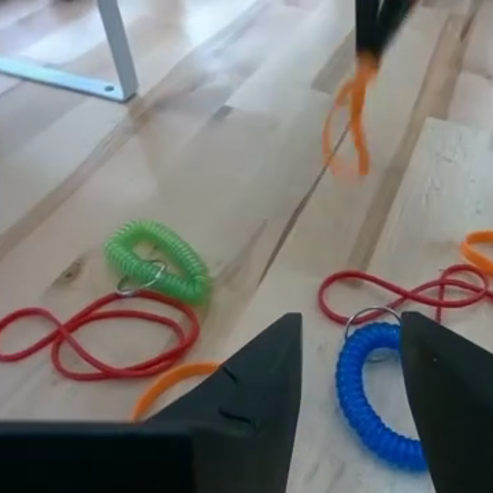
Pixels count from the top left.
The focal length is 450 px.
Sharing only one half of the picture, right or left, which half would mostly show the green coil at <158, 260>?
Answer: left
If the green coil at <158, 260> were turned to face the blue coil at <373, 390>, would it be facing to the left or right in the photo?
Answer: right
